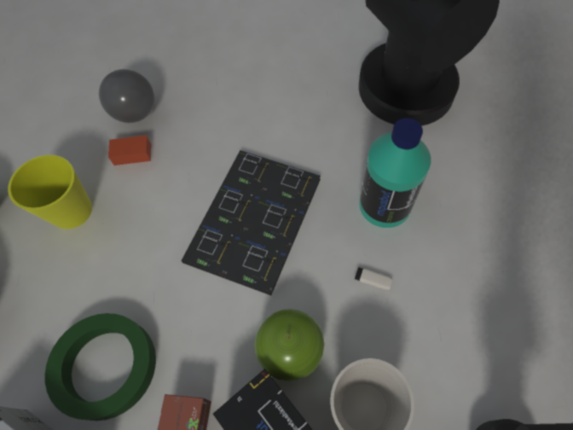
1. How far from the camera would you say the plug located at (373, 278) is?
Maybe 54.6 cm.
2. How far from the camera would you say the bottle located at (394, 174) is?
Looks like 48.1 cm.
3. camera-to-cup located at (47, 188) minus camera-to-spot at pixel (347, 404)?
The gap is 11.0 cm.
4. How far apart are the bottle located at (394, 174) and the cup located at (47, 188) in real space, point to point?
Roughly 43.4 cm in a straight line.
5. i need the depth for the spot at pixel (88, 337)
The depth is 53.0 cm.
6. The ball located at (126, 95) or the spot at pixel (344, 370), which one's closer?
That would be the spot at pixel (344, 370).
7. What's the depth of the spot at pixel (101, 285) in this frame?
Around 56.9 cm.
